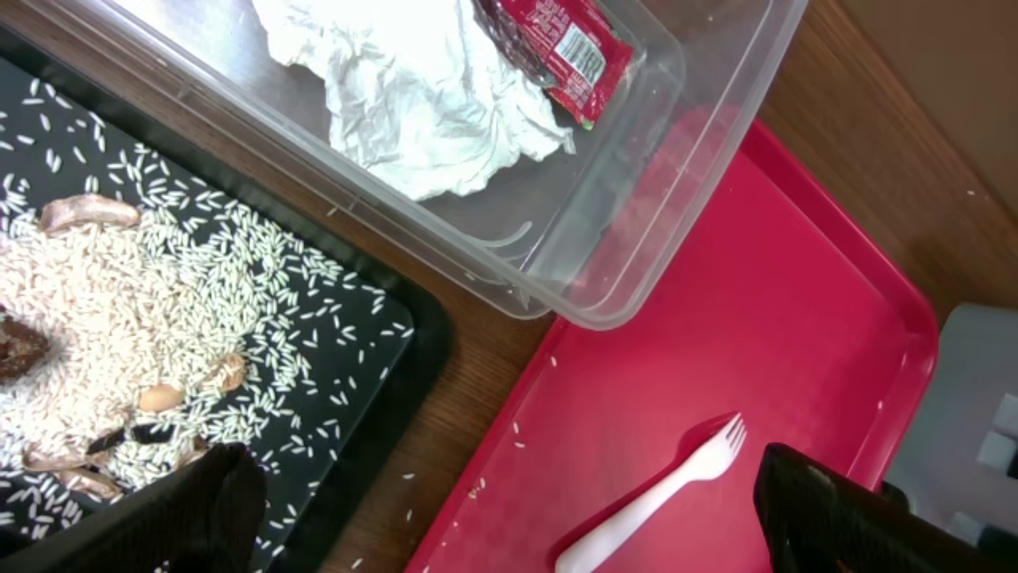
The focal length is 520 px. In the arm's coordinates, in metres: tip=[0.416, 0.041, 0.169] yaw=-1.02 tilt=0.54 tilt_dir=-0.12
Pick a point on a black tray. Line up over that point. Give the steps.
Black tray: pixel (398, 368)
Spot straight below the gripper: (385, 339)
Offset right in the image ≈ 0.007 m
Offset up in the image ≈ -0.015 m
Image right, in the arm's axes = (cos(yaw), sin(yaw)) = (cos(-1.02), sin(-1.02)) = (0.523, -0.852)
Image up, in the arm's axes = (-sin(yaw), cos(yaw)) = (0.852, 0.523)
Move = offset right · image right + offset up · image up = 0.007 · (0.523, -0.852) + (-0.015) · (0.852, 0.523) = (-0.009, -0.014) m
Goal = tip + move = (0.416, 0.041) + (-0.009, -0.014) = (0.407, 0.027) m
Distance to move = √((-0.009)² + (-0.014)²) = 0.017 m
Lined up to begin with (within 0.02 m)? 0.017 < 0.02, so yes
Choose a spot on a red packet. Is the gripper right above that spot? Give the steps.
Red packet: pixel (584, 54)
Spot straight below the gripper: (385, 339)
Offset right in the image ≈ 0.100 m
Offset up in the image ≈ 0.150 m
Image right, in the arm's axes = (cos(yaw), sin(yaw)) = (cos(-1.02), sin(-1.02)) = (0.523, -0.852)
Image up, in the arm's axes = (-sin(yaw), cos(yaw)) = (0.852, 0.523)
Move = offset right · image right + offset up · image up = 0.100 · (0.523, -0.852) + 0.150 · (0.852, 0.523) = (0.180, -0.007) m
Goal = tip + move = (0.416, 0.041) + (0.180, -0.007) = (0.596, 0.034) m
Distance to move = √(0.180² + (-0.007)²) = 0.180 m
Lined up (within 0.02 m)? 0.180 ≥ 0.02, so no
